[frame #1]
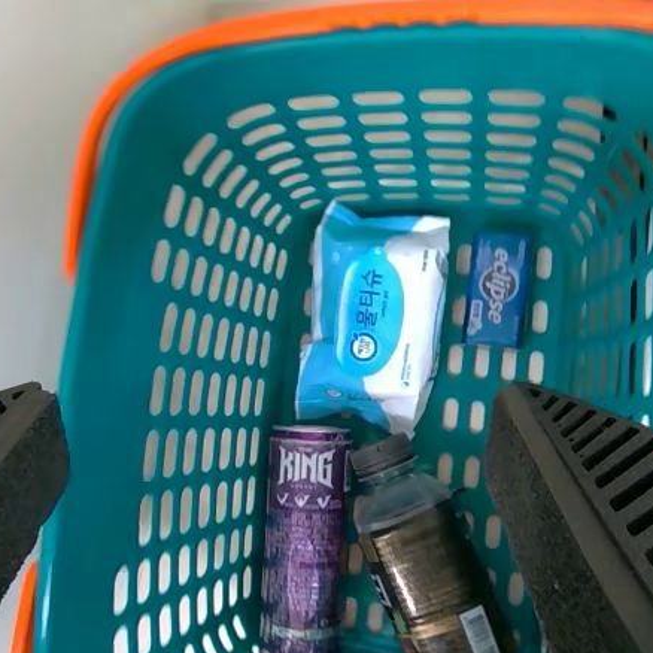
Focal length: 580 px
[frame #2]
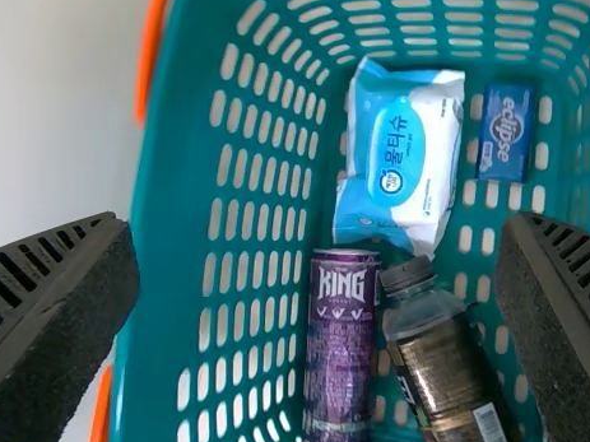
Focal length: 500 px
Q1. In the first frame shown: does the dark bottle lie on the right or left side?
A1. right

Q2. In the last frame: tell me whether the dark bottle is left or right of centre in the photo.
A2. right

